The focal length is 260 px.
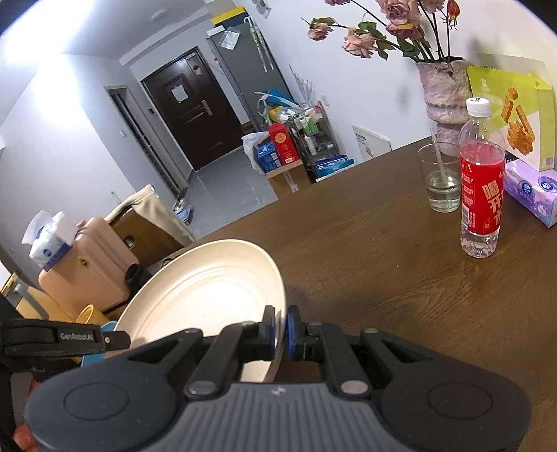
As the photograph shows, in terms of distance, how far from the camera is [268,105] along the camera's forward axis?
94.50 inches

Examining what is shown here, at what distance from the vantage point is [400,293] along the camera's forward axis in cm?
33.5

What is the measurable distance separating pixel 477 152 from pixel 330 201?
0.38 meters

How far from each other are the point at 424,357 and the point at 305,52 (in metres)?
1.92

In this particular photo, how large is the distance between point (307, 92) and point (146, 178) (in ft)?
7.32

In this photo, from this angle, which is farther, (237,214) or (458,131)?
(237,214)

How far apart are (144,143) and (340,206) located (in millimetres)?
3847

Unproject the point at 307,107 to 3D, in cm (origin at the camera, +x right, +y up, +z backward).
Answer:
(23.7, 123.4, -199.1)

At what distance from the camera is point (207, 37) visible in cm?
208.8

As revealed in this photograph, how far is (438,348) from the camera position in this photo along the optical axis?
0.25 m

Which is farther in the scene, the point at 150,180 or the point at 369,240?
the point at 150,180

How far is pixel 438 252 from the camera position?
1.152 ft

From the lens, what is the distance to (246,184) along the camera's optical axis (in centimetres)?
305.2

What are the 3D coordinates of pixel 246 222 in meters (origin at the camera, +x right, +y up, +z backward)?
(-0.086, 0.073, -0.671)

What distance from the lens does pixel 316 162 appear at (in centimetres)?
198.8

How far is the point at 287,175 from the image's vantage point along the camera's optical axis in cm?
196.3

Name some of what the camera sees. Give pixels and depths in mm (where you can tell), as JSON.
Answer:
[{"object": "glass", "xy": [440, 181]}, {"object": "pink suitcase", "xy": [91, 264], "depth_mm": 545}, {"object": "flower vase", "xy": [444, 94], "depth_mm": 396}]

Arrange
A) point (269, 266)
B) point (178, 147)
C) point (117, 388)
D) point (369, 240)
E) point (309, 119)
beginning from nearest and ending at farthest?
point (117, 388) → point (269, 266) → point (369, 240) → point (309, 119) → point (178, 147)
